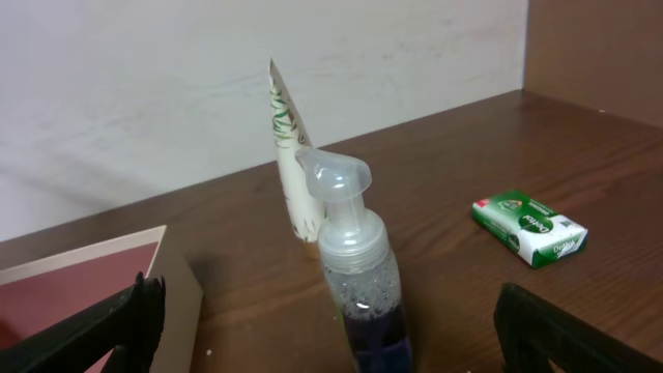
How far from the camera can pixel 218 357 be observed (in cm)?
28.8

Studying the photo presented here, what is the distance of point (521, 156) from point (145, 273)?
0.486 m

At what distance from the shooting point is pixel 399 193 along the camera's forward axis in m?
0.450

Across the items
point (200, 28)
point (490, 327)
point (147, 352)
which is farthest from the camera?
point (200, 28)

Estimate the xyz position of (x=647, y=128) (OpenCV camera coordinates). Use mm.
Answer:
(443, -78, 462)

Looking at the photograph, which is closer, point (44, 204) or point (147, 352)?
point (147, 352)

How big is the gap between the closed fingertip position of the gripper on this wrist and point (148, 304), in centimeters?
4.8

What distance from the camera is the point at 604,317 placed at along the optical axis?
248mm

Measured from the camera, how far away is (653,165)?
39.1 cm

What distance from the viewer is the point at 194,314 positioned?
0.319 m

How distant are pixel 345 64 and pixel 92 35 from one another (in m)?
0.383

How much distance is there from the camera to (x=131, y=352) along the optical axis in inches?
3.26

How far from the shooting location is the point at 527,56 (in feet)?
2.156

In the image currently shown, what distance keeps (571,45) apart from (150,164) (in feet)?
2.439

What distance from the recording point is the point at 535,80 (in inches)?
25.77

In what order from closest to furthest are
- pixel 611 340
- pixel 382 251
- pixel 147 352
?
pixel 611 340 < pixel 147 352 < pixel 382 251

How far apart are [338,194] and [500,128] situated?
18.72 inches

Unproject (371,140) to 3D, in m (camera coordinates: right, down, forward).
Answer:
(0.079, -0.082, 0.621)

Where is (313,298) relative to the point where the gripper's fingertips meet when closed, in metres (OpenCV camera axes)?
(-0.014, 0.075, 0.228)

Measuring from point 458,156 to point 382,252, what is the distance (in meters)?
0.364

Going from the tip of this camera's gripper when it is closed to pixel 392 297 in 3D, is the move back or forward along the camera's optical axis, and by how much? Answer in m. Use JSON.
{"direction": "forward", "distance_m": 0.101}

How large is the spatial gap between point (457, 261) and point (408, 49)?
16.60 inches

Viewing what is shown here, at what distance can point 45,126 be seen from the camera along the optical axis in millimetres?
511

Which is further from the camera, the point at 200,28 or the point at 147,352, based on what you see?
the point at 200,28

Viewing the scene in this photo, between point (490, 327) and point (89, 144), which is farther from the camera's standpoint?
point (89, 144)

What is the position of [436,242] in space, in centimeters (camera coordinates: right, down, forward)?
(11.4, 6.1, 35.3)

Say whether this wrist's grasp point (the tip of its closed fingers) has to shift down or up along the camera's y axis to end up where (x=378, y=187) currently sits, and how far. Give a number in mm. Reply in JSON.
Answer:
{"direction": "up", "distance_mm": 32}
